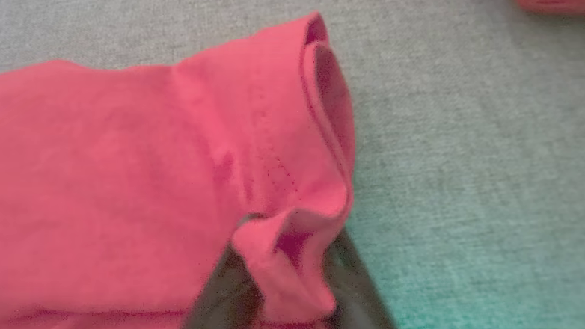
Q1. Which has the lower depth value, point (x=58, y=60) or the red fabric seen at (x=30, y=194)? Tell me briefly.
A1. The red fabric seen at (x=30, y=194) is nearer.

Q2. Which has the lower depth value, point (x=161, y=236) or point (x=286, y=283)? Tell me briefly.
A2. Point (x=286, y=283) is nearer.

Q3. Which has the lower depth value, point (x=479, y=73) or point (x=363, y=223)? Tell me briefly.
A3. Point (x=363, y=223) is nearer.

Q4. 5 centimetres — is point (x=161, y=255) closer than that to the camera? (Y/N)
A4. N

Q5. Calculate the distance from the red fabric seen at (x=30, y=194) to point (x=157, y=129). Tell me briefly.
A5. 4.1 centimetres or so.

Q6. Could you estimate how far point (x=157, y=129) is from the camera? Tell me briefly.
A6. 11.1 centimetres from the camera.

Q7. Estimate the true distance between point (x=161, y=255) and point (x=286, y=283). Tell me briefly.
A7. Straight line: 3.8 centimetres.

